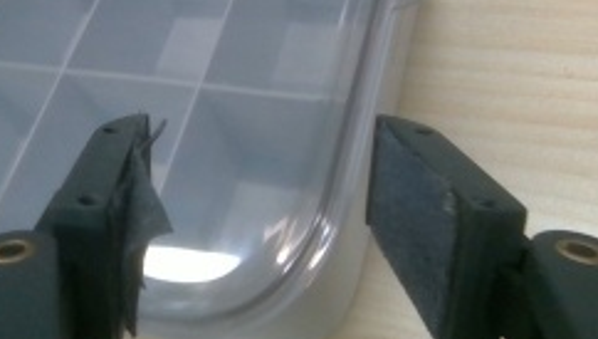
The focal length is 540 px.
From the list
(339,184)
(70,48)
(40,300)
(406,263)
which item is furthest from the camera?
(70,48)

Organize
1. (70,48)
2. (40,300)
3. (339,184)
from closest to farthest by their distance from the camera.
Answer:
(40,300) → (339,184) → (70,48)

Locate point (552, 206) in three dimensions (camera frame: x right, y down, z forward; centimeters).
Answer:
(8.6, 1.2, 20.4)

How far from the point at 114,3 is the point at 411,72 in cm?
12.6

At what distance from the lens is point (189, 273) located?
0.141m

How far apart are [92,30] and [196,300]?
0.121m

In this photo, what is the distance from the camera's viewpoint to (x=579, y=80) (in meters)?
0.219

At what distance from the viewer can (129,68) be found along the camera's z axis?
0.189 meters

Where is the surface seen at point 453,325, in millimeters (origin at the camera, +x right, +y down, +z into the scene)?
(21, 22, 83)

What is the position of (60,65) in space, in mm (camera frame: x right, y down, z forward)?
(-92, -40, 195)

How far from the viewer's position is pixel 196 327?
135mm

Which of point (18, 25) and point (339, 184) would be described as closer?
point (339, 184)

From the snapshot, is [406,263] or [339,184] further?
[339,184]

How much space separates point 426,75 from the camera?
0.232 m

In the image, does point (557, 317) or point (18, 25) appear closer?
point (557, 317)

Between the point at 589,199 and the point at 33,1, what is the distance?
0.227 m

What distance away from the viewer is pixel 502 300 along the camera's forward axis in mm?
80

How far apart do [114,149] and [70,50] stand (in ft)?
0.437

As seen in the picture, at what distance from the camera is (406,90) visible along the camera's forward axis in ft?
0.758

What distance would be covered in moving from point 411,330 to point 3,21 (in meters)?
0.202

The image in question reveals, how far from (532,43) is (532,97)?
0.025 metres

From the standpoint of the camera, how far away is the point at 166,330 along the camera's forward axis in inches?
5.38

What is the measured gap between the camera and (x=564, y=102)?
0.216 metres
